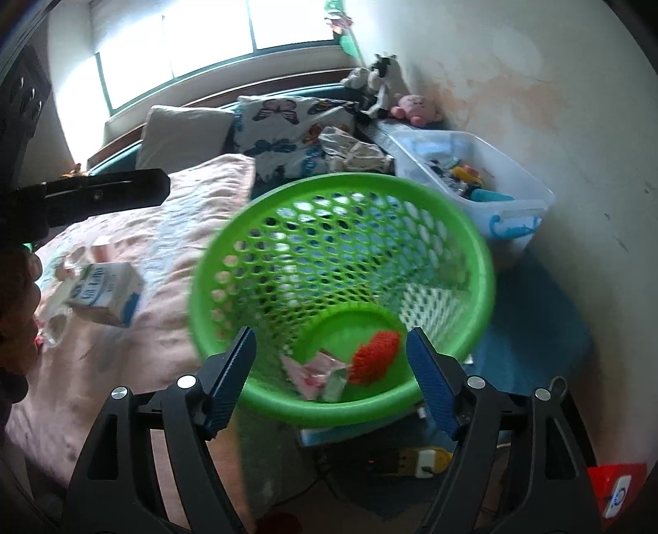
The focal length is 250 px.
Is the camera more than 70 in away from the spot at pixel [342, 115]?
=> no
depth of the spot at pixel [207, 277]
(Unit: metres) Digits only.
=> 0.223
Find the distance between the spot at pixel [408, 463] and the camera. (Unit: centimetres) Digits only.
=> 29.3
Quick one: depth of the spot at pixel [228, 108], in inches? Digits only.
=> 41.0
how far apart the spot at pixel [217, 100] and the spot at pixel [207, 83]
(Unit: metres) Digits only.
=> 0.401
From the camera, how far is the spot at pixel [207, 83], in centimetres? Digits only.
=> 133.6
